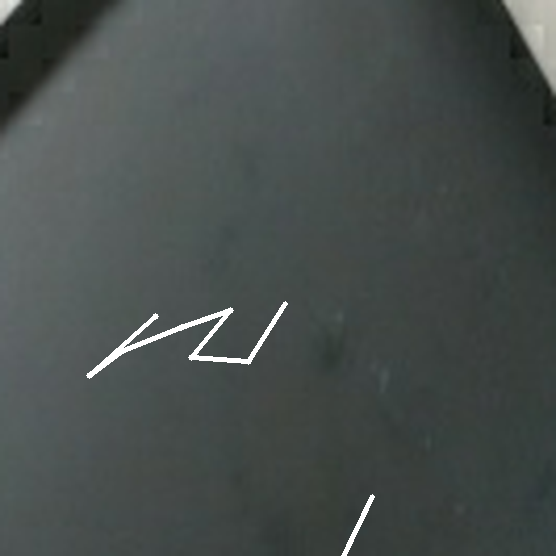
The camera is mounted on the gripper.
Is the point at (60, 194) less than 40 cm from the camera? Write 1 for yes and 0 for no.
1
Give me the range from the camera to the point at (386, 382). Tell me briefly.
From where the picture was taken, the point at (386, 382) is about 20 cm away.
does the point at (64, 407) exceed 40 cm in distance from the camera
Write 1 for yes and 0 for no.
0
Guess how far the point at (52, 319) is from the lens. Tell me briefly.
The distance between the lens and the point at (52, 319) is 19 cm.
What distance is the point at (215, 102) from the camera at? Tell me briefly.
Measured from the camera, the point at (215, 102) is 21 cm away.
